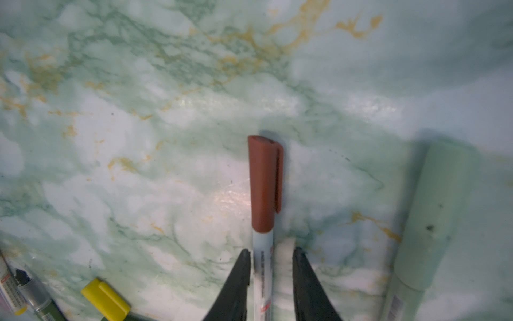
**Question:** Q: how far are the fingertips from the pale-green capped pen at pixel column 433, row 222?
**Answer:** My estimate: 7.2 centimeters.

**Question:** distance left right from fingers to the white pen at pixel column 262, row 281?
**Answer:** My estimate is 0.3 centimeters to the left.

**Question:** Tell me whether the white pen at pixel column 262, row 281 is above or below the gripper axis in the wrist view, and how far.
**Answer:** 0.8 centimeters down in the tool frame.

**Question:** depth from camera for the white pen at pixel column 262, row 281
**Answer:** 9.2 centimeters or so.

